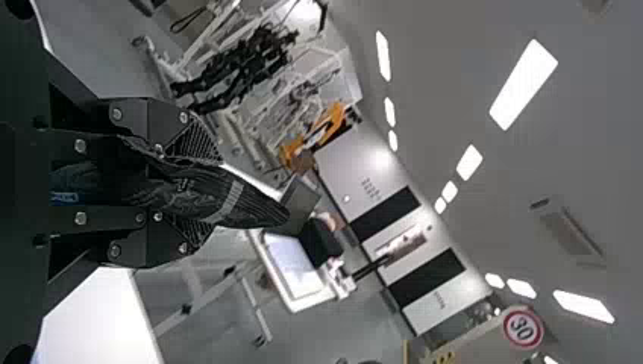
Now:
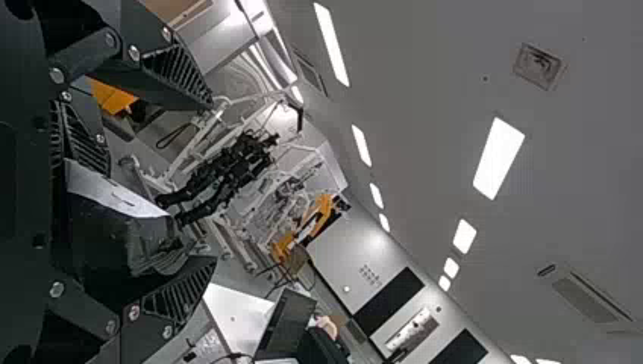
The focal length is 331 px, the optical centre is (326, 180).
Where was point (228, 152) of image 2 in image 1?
[245, 45]
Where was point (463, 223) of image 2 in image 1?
[471, 149]
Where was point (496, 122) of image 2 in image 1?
[531, 44]
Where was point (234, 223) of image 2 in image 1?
[245, 121]
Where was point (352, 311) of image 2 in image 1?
[349, 219]
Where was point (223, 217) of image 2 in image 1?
[235, 114]
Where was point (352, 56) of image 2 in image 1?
out of view
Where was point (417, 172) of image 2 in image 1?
[436, 92]
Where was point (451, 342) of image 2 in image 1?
[434, 257]
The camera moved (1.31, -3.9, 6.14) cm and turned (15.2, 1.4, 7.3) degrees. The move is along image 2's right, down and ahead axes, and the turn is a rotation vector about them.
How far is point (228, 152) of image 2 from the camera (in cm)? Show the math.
Same point in image 1: (245, 45)
Lens distortion: small
Corrected for the turn = (245, 45) rotated by (-15.2, -1.4, -7.3) degrees = (232, 150)
Disparity in x = 232 - 228 = 4 px, too small to triangulate
Depth ≈ 315.9 cm
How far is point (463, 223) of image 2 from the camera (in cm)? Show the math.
Same point in image 1: (471, 149)
Lens distortion: small
Corrected for the turn = (471, 149) rotated by (-15.2, -1.4, -7.3) degrees = (462, 219)
Disparity in y = 219 - 223 = -4 px, too small to triangulate
Depth ≈ 466.0 cm
